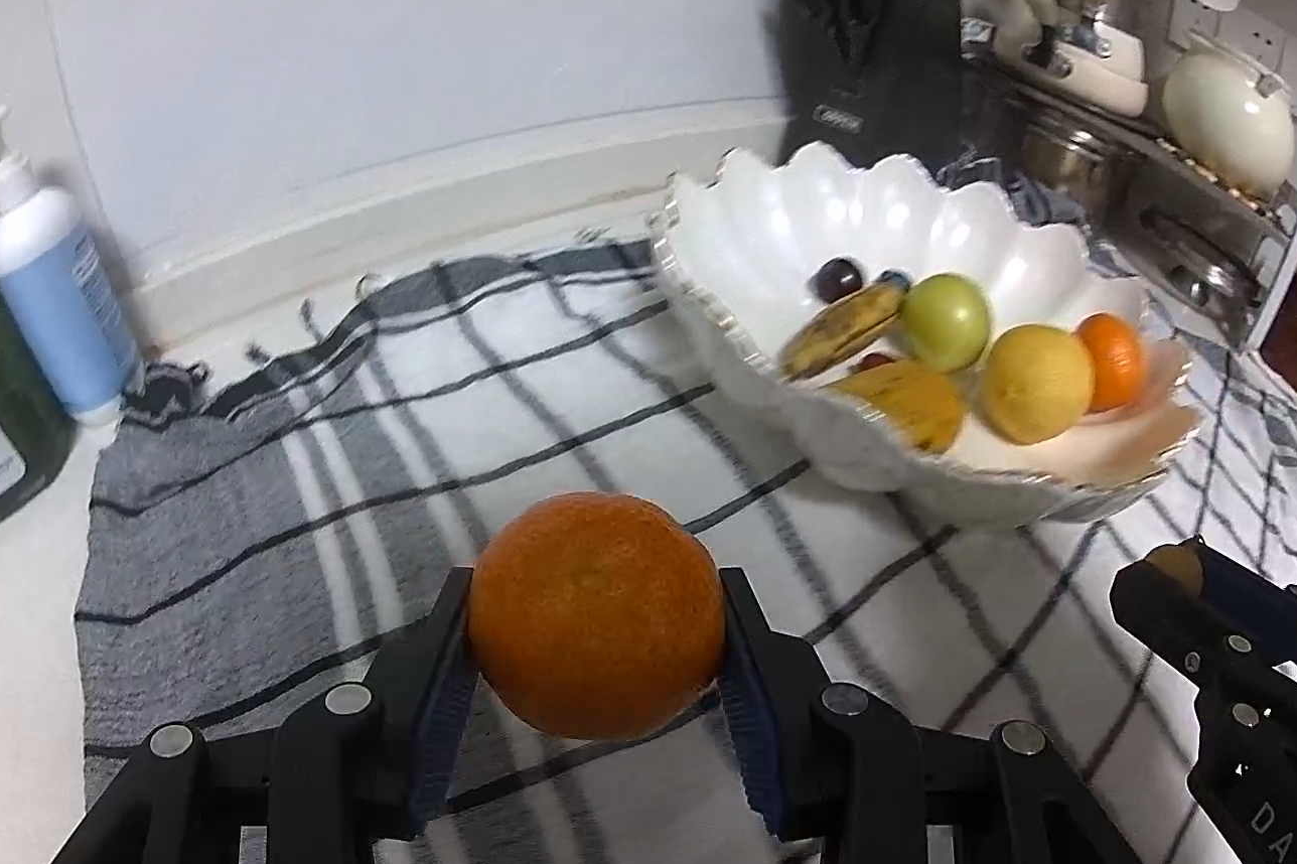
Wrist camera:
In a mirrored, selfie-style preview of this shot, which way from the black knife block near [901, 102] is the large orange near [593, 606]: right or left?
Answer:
Right.
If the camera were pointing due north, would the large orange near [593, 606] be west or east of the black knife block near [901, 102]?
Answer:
West.
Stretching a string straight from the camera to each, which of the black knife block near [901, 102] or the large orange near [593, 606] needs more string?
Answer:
The black knife block.
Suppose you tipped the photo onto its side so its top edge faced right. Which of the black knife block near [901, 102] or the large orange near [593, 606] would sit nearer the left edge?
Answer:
The large orange.
